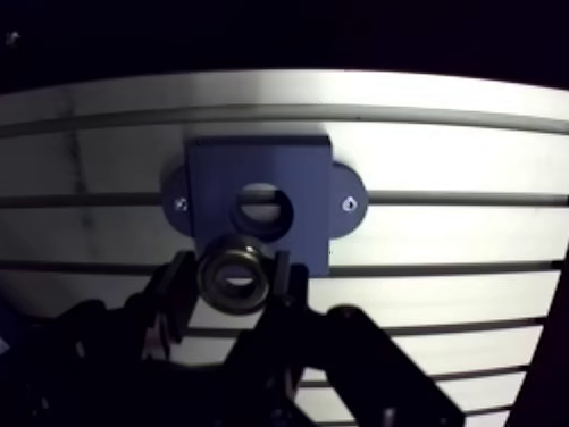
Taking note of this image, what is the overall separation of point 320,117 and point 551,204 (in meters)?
0.167

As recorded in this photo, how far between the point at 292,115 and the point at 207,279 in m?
0.110

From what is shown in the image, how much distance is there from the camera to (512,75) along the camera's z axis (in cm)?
22.6

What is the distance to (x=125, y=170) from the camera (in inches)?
9.87

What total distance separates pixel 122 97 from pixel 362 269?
0.603 ft

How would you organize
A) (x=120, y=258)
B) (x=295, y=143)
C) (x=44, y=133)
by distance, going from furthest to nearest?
(x=120, y=258) → (x=44, y=133) → (x=295, y=143)

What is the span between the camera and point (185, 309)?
0.159 meters

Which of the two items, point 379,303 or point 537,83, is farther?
point 379,303

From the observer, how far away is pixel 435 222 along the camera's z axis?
25.8 cm

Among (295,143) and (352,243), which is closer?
(295,143)

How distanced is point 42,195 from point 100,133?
0.070 m

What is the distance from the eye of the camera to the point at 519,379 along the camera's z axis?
31.1 cm

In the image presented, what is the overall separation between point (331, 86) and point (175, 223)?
4.66 inches

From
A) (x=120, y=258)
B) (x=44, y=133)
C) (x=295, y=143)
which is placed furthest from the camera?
(x=120, y=258)

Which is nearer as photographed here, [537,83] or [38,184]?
[537,83]

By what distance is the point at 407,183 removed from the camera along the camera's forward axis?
0.248 metres

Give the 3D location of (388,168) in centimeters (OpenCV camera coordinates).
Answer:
(6.0, -2.6, 24.6)

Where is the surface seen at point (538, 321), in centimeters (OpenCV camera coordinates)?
(19.9, 8.5, 29.1)

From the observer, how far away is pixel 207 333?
30.0 cm

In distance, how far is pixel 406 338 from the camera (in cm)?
29.4

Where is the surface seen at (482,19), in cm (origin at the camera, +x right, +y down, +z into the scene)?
(11.2, -11.3, 21.4)

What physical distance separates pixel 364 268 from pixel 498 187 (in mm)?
101

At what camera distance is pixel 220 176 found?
0.225m
